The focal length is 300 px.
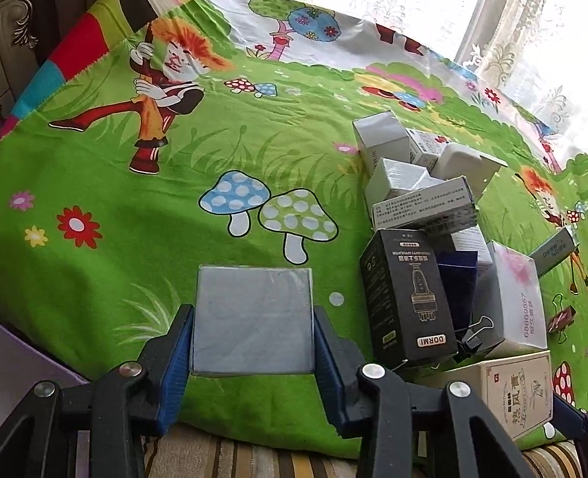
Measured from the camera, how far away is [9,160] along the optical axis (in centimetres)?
15.1

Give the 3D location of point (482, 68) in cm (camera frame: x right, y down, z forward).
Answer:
(43.1, -36.3, 49.3)

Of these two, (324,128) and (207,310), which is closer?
(207,310)

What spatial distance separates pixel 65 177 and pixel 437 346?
267 mm

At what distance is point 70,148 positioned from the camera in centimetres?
18.3

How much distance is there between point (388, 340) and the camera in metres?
0.160

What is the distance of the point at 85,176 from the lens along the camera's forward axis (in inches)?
7.24

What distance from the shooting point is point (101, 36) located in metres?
0.216

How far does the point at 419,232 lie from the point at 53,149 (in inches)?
10.91

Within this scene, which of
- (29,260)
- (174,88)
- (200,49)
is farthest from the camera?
(200,49)

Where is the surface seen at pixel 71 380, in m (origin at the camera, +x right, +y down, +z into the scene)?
(-0.117, 0.080, 0.119)

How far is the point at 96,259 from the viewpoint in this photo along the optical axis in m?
0.159

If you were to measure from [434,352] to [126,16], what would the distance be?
0.417 m

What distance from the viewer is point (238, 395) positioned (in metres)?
0.144

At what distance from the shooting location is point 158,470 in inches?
4.24

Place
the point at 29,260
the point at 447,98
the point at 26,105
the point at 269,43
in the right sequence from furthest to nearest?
1. the point at 447,98
2. the point at 269,43
3. the point at 26,105
4. the point at 29,260

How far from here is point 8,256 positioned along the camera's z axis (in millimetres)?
127

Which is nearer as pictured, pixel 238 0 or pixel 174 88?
pixel 174 88

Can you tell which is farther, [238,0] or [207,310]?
[238,0]

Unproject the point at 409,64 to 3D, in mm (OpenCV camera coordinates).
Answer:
(230, -321, 474)

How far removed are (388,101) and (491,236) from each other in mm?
236

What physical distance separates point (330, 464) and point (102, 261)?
0.599 ft

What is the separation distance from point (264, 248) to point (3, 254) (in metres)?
0.179
